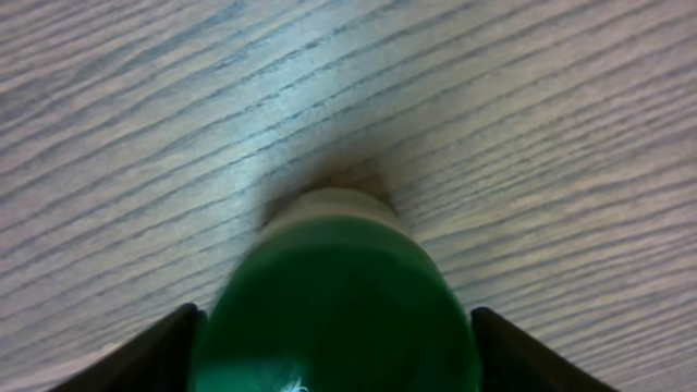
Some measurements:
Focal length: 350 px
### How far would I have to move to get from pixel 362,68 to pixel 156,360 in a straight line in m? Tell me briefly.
Close to 0.126 m.

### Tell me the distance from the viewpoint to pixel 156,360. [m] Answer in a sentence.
I'd estimate 0.069 m.

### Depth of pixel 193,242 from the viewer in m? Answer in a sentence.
That's 0.159 m.

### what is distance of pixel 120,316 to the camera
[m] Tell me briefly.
0.163 m, roughly.

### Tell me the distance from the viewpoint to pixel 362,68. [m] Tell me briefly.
Approximately 0.149 m.

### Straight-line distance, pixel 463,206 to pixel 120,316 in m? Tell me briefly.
Close to 0.167 m.

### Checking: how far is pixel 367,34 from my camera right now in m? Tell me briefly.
Depth: 0.147 m.

